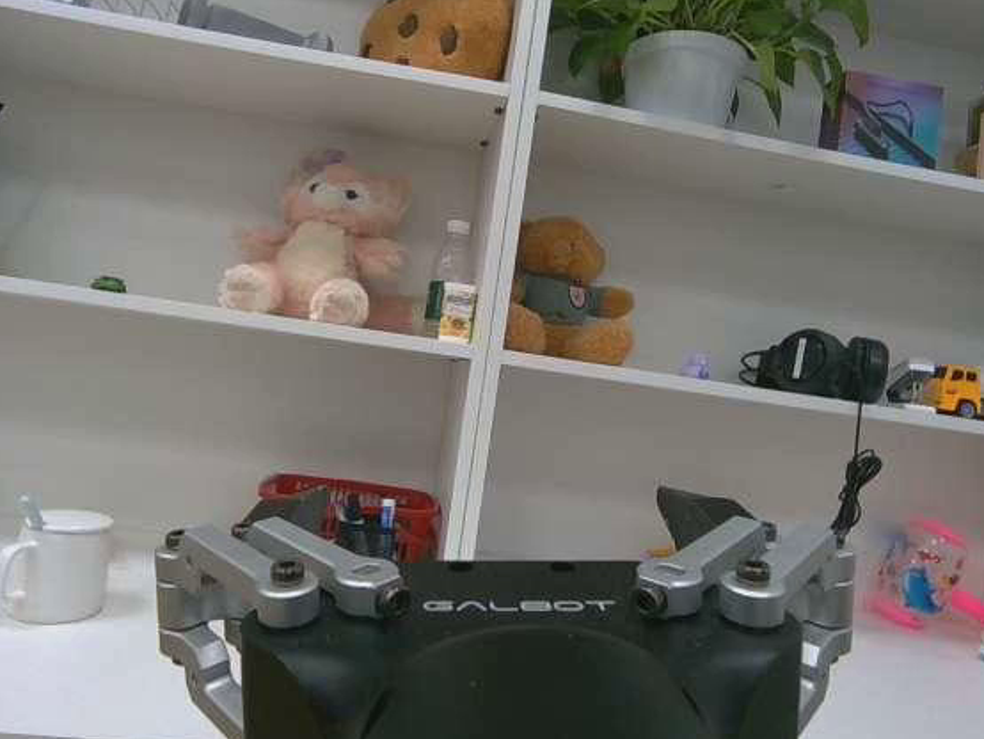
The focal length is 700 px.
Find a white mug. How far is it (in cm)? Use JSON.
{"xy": [50, 564], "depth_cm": 67.2}
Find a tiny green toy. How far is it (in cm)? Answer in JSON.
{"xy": [109, 283], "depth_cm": 89.8}
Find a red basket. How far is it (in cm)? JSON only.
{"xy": [356, 523], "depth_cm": 82.6}
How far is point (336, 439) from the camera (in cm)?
107.5
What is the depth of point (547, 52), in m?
1.105
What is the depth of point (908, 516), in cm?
119.0
